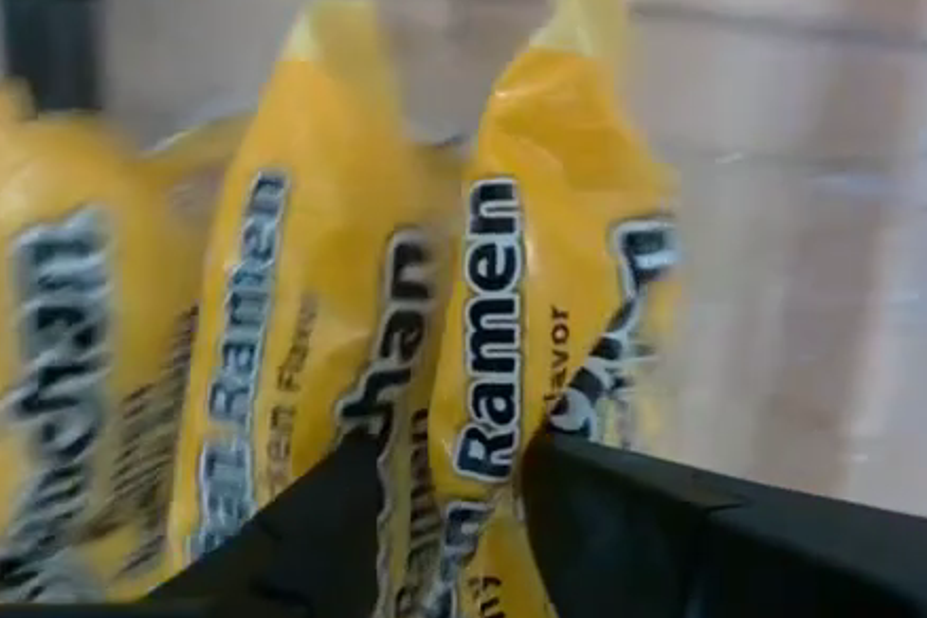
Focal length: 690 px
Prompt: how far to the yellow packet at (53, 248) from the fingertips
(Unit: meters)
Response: Approx. 0.071 meters.

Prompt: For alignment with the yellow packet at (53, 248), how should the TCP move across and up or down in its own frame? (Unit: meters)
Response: 0.062 meters left, 0.033 meters up.

